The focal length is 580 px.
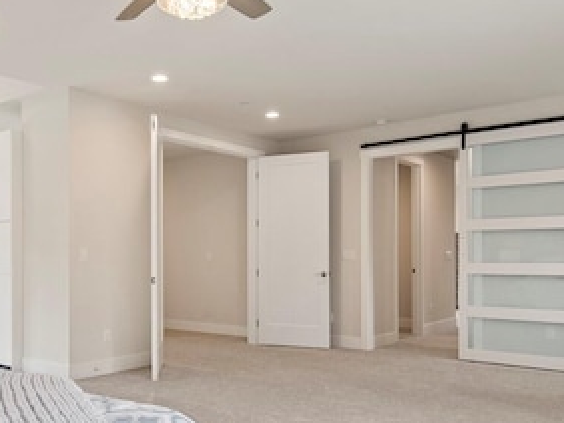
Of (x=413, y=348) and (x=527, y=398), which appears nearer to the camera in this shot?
(x=527, y=398)

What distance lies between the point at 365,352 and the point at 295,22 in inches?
158

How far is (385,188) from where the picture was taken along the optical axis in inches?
299

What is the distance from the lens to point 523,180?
6125mm

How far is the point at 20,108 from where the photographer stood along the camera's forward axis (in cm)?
569

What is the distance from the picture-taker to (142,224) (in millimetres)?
5791

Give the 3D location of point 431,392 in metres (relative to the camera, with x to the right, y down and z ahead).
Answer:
(1.18, 1.47, 4.72)

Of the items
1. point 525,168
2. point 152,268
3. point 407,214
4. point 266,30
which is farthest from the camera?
point 407,214

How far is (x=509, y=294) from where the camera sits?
20.1 ft

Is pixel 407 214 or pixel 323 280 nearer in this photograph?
pixel 323 280

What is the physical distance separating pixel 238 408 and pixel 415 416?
122 centimetres

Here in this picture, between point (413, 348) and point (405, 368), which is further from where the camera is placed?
point (413, 348)

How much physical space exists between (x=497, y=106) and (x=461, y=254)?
4.96ft

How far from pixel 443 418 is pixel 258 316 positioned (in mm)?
3624

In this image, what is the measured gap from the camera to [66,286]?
16.3ft

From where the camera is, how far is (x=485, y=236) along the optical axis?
6.34m

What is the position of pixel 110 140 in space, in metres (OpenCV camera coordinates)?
(-1.67, -0.67, 5.55)

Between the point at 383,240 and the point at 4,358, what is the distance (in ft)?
15.3

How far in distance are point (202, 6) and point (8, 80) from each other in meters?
3.58

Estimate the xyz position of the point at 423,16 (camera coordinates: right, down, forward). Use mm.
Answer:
(856, -1194, 4020)

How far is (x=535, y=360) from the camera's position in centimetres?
591

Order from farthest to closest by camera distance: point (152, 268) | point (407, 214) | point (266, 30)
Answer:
point (407, 214), point (152, 268), point (266, 30)

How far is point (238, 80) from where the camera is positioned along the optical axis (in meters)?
5.16
